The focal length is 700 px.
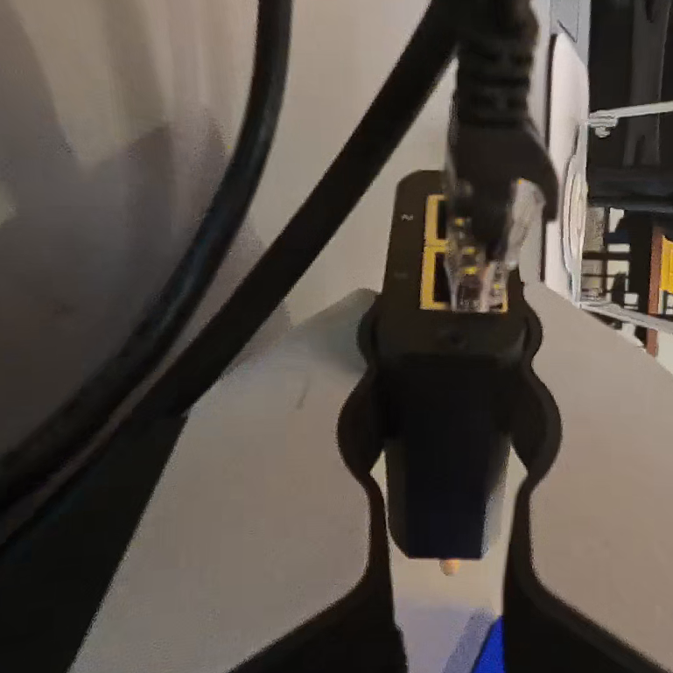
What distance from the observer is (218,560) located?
0.251ft

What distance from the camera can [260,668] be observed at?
6.6 cm

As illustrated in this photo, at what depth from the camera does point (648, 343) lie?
2.108 metres

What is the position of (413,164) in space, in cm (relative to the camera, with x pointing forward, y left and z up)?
(23.0, -2.7, 5.6)

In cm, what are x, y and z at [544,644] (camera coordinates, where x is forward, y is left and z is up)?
(6.8, -2.1, -3.1)

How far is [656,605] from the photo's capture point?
6.5 centimetres

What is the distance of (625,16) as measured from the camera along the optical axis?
158.2 centimetres

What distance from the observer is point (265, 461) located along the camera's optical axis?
0.089 m

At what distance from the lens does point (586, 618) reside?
6.5cm

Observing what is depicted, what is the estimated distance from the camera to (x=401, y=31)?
0.704ft

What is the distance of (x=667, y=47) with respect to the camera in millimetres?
1558

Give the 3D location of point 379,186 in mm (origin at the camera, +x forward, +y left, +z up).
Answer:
(207, -15, 43)
